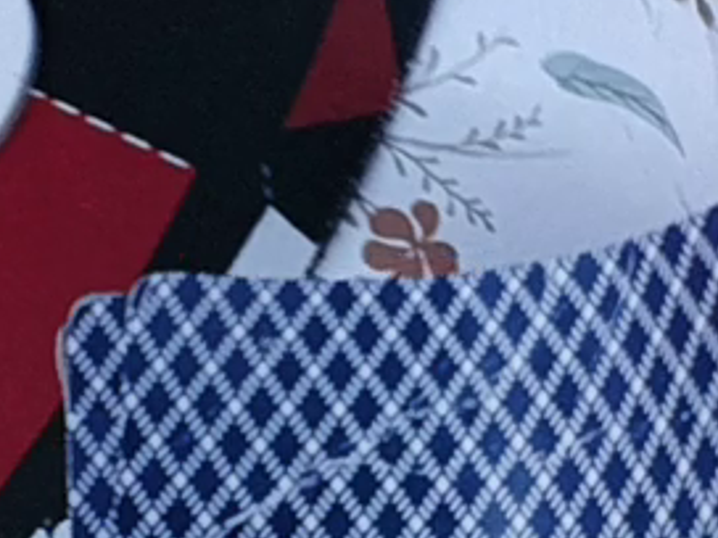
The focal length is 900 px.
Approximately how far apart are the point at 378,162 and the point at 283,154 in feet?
0.047

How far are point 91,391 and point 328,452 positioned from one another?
20mm

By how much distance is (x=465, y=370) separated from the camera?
0.064m

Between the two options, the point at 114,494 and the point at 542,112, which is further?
the point at 542,112

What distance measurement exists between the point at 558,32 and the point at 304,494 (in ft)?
0.312

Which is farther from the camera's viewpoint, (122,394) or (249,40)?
(249,40)

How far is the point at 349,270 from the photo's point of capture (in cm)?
13.3

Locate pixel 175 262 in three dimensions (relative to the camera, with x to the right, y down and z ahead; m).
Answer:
(-0.028, -0.001, 0.135)

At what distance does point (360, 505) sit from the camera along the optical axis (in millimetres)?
62

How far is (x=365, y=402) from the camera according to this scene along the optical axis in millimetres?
64

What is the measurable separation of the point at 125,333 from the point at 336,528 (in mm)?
22

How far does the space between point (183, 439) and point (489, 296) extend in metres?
0.025

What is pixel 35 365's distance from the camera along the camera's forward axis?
13.7cm

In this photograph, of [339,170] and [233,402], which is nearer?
[233,402]

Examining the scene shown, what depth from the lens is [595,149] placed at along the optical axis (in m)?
0.130

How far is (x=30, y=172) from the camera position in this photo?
0.466ft

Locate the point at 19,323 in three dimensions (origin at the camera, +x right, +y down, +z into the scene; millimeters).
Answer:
(-55, 8, 138)

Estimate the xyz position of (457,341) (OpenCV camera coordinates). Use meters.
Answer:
(0.007, 0.005, 0.065)

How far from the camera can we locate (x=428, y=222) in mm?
132

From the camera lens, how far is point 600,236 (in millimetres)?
128
